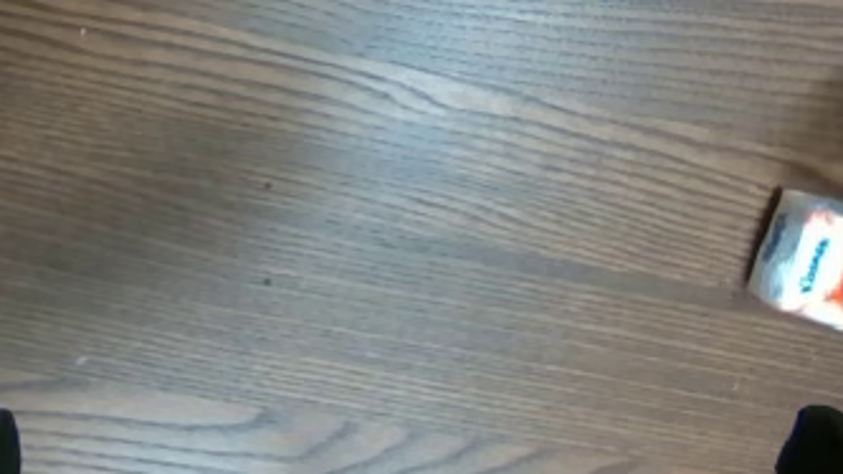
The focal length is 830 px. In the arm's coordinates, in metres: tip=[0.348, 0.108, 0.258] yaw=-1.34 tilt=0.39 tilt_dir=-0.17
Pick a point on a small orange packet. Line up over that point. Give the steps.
Small orange packet: pixel (816, 285)
Spot straight below the gripper: (290, 165)
Offset right in the image ≈ 0.241 m
Offset up in the image ≈ -0.056 m
Image right, in the arm's axes = (cos(yaw), sin(yaw)) = (cos(-1.34), sin(-1.34)) = (0.229, -0.973)
Image up, in the arm's axes = (-sin(yaw), cos(yaw)) = (0.973, 0.229)
Move = offset right · image right + offset up · image up = 0.241 · (0.229, -0.973) + (-0.056) · (0.973, 0.229) = (0.001, -0.247) m
Goal = tip + move = (0.348, 0.108) + (0.001, -0.247) = (0.349, -0.139) m
Length of the move = √(0.001² + (-0.247)²) = 0.247 m
Lined up before the move (within 0.02 m)? 0.247 ≥ 0.02, so no
